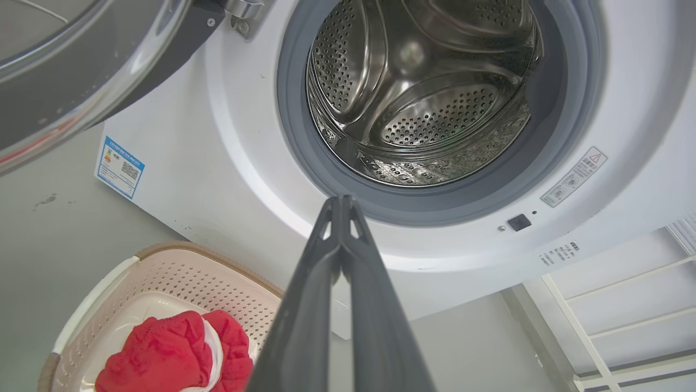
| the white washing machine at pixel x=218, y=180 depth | 39.8 cm |
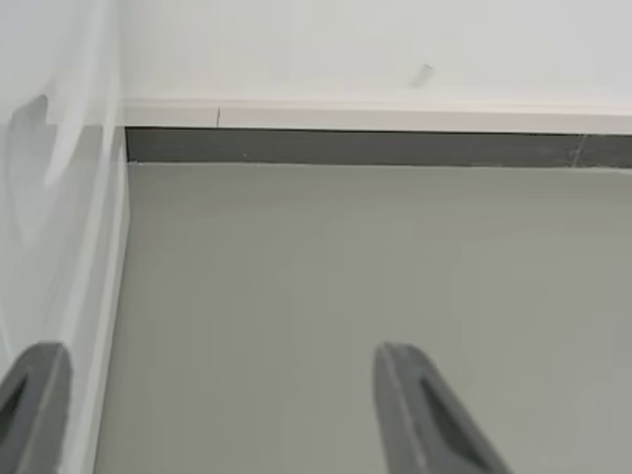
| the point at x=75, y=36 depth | 47.4 cm |
